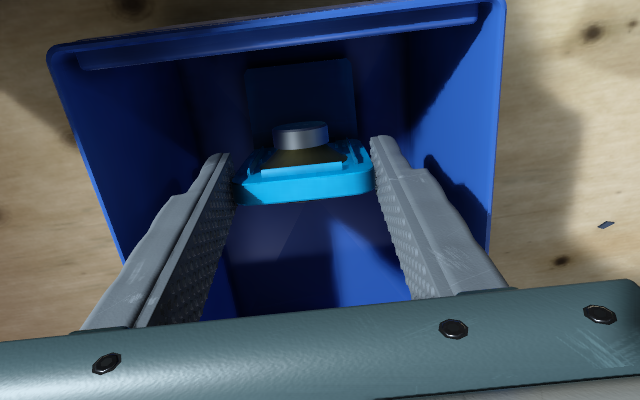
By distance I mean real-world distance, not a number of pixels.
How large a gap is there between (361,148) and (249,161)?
0.198 ft

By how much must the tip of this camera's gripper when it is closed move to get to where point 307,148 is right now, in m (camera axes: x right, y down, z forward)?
(0.002, -0.009, -0.006)

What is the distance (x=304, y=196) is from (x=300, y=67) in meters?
0.100

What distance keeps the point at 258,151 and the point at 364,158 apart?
0.248 ft

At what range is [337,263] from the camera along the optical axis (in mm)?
322

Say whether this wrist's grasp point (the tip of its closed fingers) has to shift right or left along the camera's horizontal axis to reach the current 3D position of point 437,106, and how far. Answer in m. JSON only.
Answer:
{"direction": "right", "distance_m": 0.066}

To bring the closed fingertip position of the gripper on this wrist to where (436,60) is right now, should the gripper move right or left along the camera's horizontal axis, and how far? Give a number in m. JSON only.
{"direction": "right", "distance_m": 0.064}

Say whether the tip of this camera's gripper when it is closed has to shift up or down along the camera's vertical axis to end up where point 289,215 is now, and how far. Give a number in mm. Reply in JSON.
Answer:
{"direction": "down", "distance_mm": 27}

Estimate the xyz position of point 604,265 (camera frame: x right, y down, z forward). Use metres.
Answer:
(0.223, 0.051, 0.336)

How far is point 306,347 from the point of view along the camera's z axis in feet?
0.233

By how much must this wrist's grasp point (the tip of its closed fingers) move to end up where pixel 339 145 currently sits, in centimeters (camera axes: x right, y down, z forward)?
(1.9, -1.6, 3.9)

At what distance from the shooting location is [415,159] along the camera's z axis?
0.899ft

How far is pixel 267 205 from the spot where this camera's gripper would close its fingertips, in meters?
0.098

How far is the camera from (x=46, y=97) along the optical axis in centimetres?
26.6

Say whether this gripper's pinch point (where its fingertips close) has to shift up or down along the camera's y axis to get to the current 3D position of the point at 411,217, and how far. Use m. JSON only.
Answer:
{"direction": "down", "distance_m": 0.021}

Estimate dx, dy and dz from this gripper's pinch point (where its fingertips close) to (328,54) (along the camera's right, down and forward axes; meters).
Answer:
(0.013, -0.071, 0.049)

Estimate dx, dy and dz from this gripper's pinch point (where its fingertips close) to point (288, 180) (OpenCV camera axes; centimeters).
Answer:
(-0.5, 0.7, -2.4)

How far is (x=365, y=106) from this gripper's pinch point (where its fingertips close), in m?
0.085

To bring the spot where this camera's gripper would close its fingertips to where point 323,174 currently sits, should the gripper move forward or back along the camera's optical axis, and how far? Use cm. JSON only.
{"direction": "back", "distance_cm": 2.2}

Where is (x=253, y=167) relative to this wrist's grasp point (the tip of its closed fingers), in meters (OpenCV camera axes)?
(-0.024, 0.000, 0.002)
